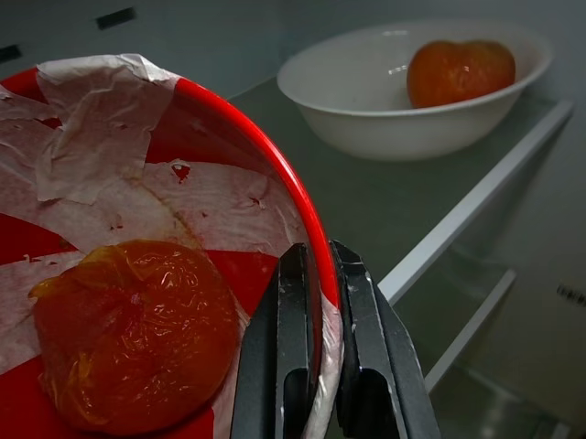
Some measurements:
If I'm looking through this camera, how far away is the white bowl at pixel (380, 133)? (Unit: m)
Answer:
Around 0.217 m.
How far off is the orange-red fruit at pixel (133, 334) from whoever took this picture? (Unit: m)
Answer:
0.114 m, roughly.
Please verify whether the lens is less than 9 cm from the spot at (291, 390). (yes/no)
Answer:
Yes.
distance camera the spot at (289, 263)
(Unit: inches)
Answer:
Approximately 3.3 in.
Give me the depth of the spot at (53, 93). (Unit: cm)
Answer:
About 9.3 cm.
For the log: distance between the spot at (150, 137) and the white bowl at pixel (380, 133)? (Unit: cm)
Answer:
14.2 cm
